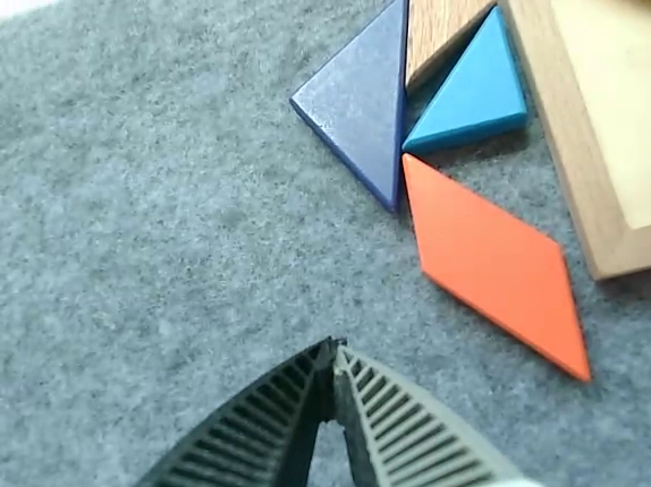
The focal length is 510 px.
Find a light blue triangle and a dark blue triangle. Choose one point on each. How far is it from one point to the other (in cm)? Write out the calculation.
Light blue triangle: at (470, 96), depth ≈ 13.9 cm
Dark blue triangle: at (360, 101), depth ≈ 14.6 cm
Offset in the image plane ≈ 3.0 cm
Depth offset = 14.6 − 13.9 = 0.7 cm
Distance = √(offset in the image plane² + depth offset²) = √(3.0² + 0.7²) = 3.1 cm
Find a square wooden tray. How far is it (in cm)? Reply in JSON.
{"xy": [575, 147], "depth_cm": 13.3}
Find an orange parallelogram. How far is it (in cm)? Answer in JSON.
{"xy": [493, 263], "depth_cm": 13.1}
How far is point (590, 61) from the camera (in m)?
0.139
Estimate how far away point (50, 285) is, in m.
0.174
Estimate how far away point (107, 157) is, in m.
0.176
